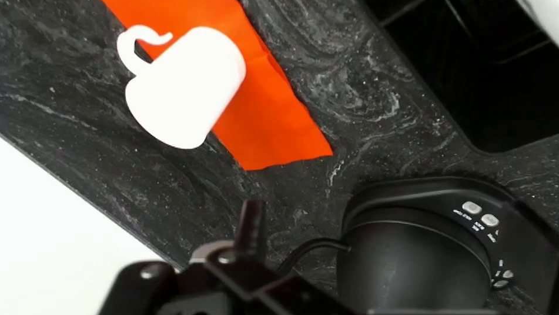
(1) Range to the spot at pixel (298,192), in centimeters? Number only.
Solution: 50
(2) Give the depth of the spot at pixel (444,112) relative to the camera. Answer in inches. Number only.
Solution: 8
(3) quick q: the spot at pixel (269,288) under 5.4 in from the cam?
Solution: yes
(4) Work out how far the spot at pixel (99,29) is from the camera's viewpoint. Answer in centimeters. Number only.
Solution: 44
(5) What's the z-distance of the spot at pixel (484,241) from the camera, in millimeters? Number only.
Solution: 382
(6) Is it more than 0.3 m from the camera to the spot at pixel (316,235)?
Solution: yes
